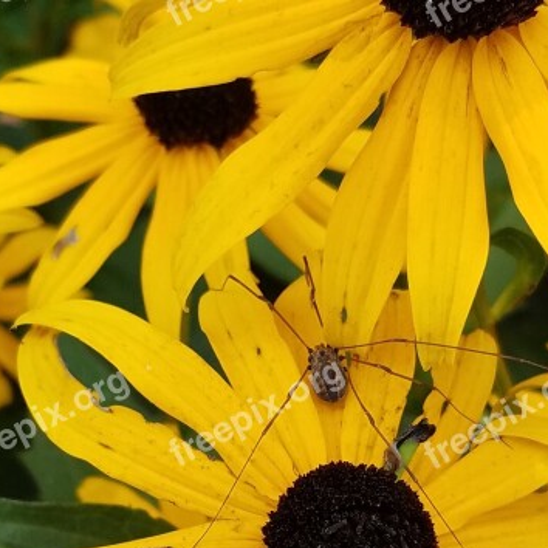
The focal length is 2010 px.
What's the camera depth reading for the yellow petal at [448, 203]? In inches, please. 7
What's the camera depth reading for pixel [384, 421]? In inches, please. 8
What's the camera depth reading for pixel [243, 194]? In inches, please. 7
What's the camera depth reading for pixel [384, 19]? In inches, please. 7
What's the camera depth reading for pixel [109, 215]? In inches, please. 9
